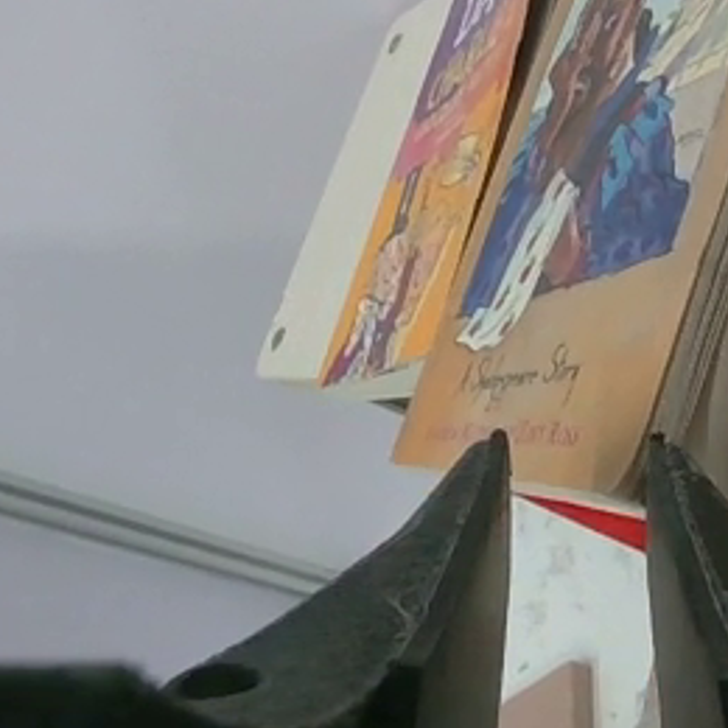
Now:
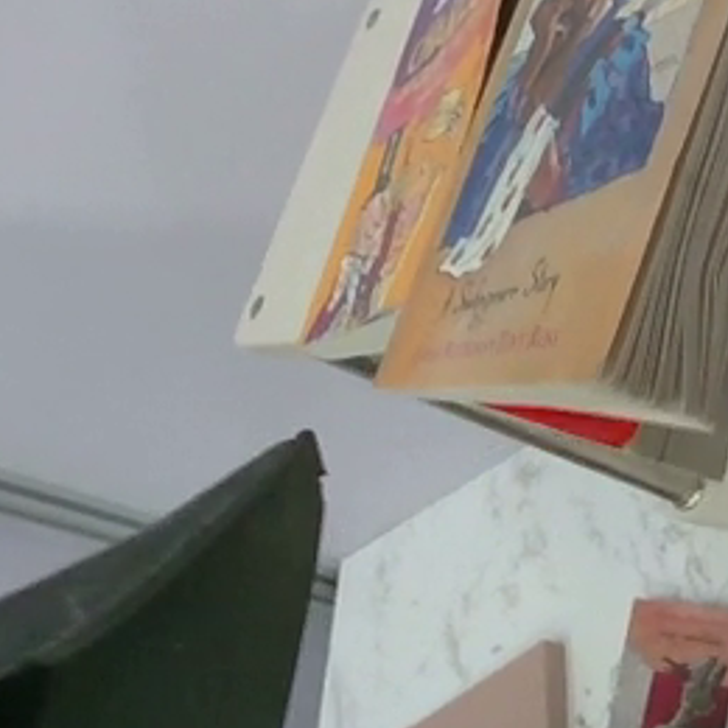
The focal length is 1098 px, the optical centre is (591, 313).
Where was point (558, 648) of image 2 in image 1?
[585, 669]
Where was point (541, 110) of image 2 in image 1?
[561, 175]
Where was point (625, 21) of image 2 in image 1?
[647, 85]
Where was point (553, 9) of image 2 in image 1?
[572, 65]
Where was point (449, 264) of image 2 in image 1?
[467, 335]
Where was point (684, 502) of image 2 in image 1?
hidden
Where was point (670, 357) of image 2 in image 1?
hidden
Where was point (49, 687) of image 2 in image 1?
on the gripper
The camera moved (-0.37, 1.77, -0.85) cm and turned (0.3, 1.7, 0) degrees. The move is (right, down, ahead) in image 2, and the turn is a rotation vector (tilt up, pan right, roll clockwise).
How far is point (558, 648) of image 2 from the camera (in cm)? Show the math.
Same point in image 1: (585, 669)
Lens distortion: small
Corrected for the turn = (585, 669) rotated by (-0.3, -1.7, 0) degrees = (552, 676)
Disparity in y = 676 - 648 = 28 px
Pixels from centre = 676 - 313 = 363 px
Depth = (focal length * move down - pixels from centre * move ahead) / disparity = (1098 * 1.77 - 363 * (-0.85)) / 28 = (1943.46 - (-308.55)) / 28 = 2252.01 / 28 = 80.4 cm
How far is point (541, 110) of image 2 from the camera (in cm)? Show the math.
Same point in image 1: (561, 175)
Lens distortion: small
Corrected for the turn = (561, 175) rotated by (-0.3, -1.7, 0) degrees = (528, 181)
Disparity in y = 181 - 110 = 71 px
Pixels from centre = 181 - 313 = -132 px
Depth = (focal length * move down - pixels from centre * move ahead) / disparity = (1098 * 1.77 - (-132) * (-0.85)) / 71 = (1943.46 - 112.2) / 71 = 1831.26 / 71 = 25.8 cm
